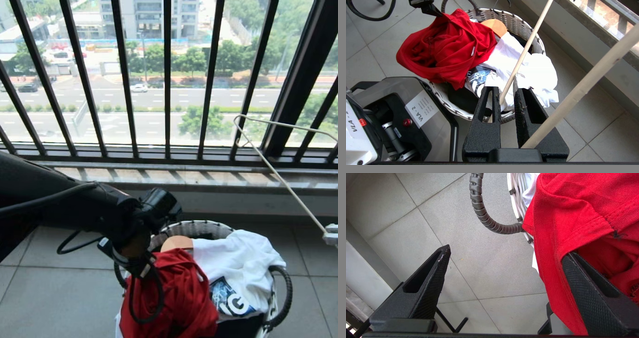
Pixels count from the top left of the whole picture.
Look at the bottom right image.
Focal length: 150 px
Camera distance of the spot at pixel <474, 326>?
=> 110.4 centimeters
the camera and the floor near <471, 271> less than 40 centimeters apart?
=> no
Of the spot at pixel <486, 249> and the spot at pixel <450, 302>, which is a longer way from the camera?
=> the spot at pixel <450, 302>
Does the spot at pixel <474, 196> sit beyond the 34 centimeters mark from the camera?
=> no
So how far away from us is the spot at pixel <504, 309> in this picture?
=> 88.4 centimeters
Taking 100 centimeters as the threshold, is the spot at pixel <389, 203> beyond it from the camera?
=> no
